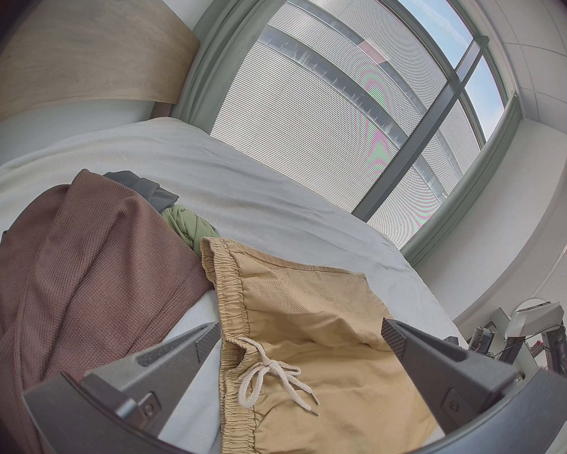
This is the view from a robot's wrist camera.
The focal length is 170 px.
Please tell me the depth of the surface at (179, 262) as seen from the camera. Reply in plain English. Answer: From where the picture was taken, the surface at (179, 262) is about 19 centimetres away.
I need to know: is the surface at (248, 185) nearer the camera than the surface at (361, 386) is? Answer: No
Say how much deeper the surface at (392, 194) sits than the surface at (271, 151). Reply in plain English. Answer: Depth-wise, the surface at (392, 194) exceeds the surface at (271, 151) by 19 centimetres.
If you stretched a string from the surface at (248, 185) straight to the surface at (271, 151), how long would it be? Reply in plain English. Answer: Straight-line distance, the surface at (248, 185) to the surface at (271, 151): 65 centimetres.
